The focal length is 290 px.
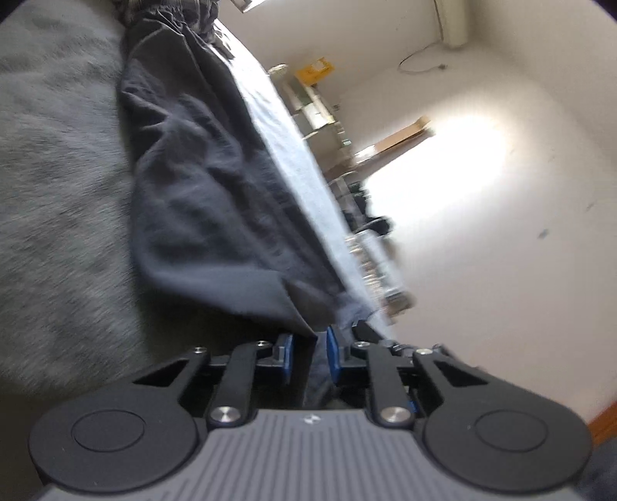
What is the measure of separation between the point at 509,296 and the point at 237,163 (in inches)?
72.05

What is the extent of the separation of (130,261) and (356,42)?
274.6 centimetres

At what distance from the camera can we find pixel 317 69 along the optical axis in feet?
6.423

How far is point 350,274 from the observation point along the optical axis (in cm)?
58.2

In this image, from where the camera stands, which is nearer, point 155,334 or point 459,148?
point 155,334

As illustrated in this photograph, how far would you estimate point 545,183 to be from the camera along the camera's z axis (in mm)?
1480

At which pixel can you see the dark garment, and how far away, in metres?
(201, 184), 0.199 metres

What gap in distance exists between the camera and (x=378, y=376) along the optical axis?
3.16 inches

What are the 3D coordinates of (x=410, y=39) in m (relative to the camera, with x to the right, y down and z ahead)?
(0.986, -2.214, 2.032)

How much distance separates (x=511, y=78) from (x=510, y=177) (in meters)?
1.146

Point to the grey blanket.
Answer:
(57, 192)

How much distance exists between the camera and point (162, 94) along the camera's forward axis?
20.9 cm

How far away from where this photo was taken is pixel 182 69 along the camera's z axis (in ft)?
0.777

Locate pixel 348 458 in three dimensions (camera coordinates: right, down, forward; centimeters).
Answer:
(0.8, 3.8, 4.8)

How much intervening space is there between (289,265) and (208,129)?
16.6 cm

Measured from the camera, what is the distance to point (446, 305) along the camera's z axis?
1.668m

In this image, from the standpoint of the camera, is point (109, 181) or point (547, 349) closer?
point (109, 181)

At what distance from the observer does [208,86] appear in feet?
0.948
